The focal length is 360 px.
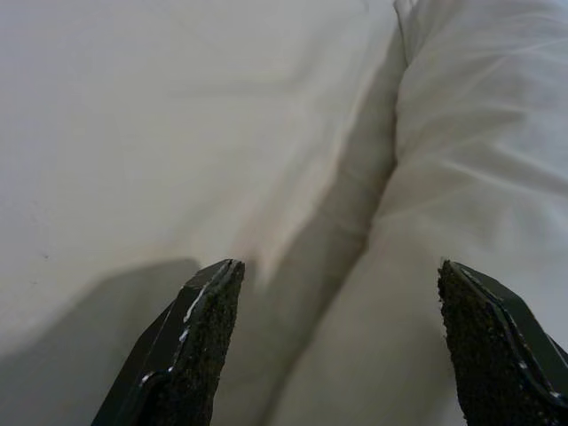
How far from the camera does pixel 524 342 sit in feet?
0.237

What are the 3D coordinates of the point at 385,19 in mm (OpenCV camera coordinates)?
(108, -214, 397)

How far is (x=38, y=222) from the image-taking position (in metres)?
0.106

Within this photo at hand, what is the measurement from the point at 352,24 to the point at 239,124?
0.706ft

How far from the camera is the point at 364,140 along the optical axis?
0.930 feet

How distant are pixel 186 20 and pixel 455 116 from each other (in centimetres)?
17.1

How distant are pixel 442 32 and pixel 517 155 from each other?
0.259 m

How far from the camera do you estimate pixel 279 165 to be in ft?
0.619

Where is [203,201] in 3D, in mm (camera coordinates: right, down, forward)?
(-34, -5, 149)

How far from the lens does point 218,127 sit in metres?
0.168

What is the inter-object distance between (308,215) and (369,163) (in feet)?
0.323

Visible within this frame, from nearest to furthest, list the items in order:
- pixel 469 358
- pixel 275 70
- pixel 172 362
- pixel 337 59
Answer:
1. pixel 172 362
2. pixel 469 358
3. pixel 275 70
4. pixel 337 59

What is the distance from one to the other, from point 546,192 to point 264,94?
0.463 ft

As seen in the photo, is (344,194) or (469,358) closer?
(469,358)

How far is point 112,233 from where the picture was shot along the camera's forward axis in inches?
4.67

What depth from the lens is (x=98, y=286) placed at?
112 millimetres

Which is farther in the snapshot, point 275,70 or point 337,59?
point 337,59

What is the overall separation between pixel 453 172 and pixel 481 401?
4.99 inches

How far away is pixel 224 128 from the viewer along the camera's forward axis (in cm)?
17.1

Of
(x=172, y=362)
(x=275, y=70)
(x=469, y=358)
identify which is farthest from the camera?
(x=275, y=70)

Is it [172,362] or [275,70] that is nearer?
[172,362]

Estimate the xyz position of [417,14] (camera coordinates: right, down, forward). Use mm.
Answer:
(164, -250, 453)

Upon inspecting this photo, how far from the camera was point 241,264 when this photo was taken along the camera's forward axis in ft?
0.364
